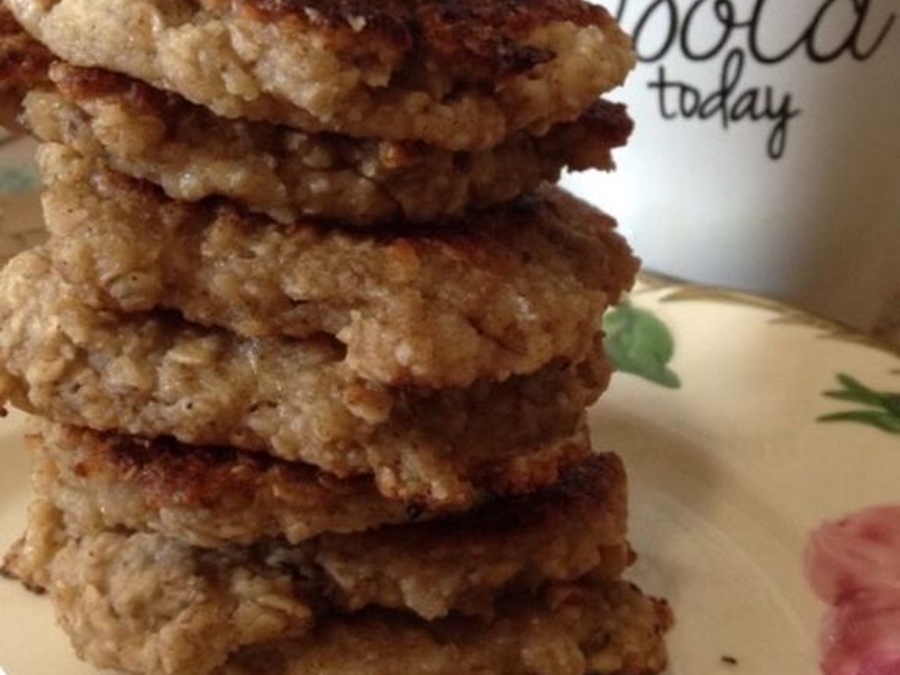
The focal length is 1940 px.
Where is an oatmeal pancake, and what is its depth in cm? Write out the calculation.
Pixel: (322, 649)
Edge pixels: (8, 569), (660, 667)
Apparent size = √((660 - 8)² + (667 - 569)²) = 659 px
Physical size ≈ 8.5 cm
Depth = focal length × physical size / apparent size = 1940 × 8.5 / 659 = 25.0 cm
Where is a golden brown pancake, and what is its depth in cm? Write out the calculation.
Pixel: (397, 553)
Edge pixels: (64, 525), (632, 558)
Apparent size = √((632 - 64)² + (558 - 525)²) = 569 px
Physical size ≈ 7.4 cm
Depth = focal length × physical size / apparent size = 1940 × 7.4 / 569 = 25.2 cm
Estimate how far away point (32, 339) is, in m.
0.245
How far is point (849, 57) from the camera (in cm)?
34.7
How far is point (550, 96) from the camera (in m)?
0.242
